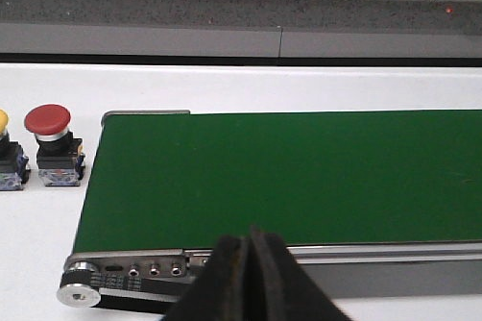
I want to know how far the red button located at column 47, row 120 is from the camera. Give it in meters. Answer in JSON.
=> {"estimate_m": 0.414}
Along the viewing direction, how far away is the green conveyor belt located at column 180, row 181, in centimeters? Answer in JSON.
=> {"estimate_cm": 37.3}
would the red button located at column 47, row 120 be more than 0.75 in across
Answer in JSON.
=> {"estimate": true}
